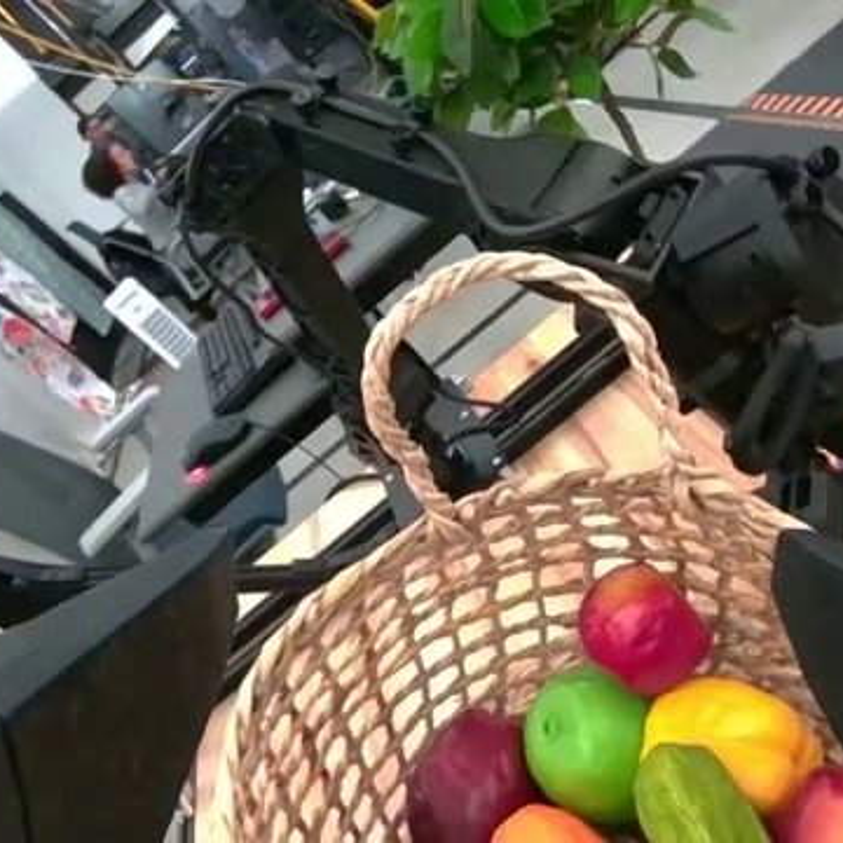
- Which horizontal and vertical shift centers the end effector on the basket at (434, 635)? Measure in centimeters. Number only. Count left and up as positive.
= (2, -20)
- Are the gripper fingertips closer than 20 centimetres to the dark red apple at (469, 776)? Return a boolean.
= False
- Going 38 centimetres along the direction the fingers point: short of the basket at (434, 635) still? Return a boolean.
= False
